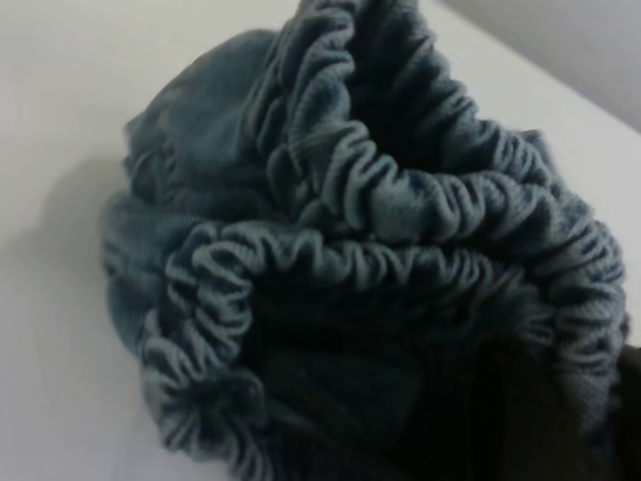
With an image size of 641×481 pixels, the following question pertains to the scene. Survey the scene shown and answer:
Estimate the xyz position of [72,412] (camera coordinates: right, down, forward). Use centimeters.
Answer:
(-9.6, 6.2, 23.5)

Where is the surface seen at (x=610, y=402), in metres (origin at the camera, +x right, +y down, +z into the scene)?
(0.047, 0.026, 0.102)

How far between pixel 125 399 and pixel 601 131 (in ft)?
1.539

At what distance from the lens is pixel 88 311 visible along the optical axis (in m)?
0.247

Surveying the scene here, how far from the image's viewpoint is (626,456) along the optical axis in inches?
3.82

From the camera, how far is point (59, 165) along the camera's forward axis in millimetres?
259

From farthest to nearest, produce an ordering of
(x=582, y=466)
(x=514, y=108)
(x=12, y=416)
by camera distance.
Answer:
(x=514, y=108), (x=12, y=416), (x=582, y=466)

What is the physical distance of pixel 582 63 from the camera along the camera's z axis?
583 mm

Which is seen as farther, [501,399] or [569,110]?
[569,110]

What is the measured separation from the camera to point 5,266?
0.772ft

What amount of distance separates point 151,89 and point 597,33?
43.3cm

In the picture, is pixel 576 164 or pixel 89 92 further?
pixel 576 164

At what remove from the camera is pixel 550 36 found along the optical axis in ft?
1.824

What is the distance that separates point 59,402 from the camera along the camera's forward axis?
0.233 metres

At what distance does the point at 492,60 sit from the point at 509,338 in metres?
0.415

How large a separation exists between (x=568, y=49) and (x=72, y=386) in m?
0.517

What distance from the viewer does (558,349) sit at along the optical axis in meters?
0.118

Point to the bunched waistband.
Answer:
(400, 251)
